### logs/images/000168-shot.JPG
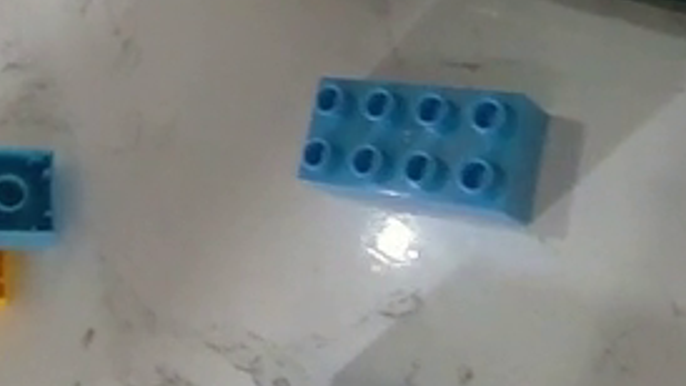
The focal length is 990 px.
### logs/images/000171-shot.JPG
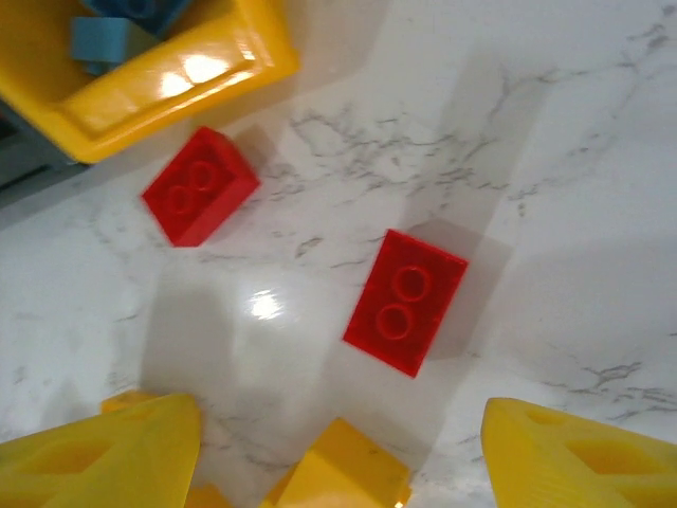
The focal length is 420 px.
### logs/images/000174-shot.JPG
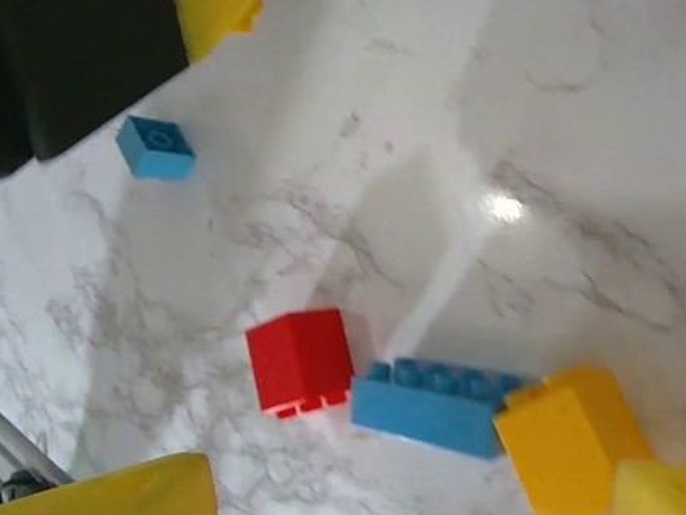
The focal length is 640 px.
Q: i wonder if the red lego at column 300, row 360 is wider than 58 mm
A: No
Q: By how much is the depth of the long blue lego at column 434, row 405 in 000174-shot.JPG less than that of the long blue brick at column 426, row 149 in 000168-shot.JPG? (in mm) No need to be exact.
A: 42 mm
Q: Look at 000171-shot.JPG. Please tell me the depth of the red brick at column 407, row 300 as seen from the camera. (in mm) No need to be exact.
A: 155 mm
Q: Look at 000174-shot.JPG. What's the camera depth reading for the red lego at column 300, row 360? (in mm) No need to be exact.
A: 268 mm
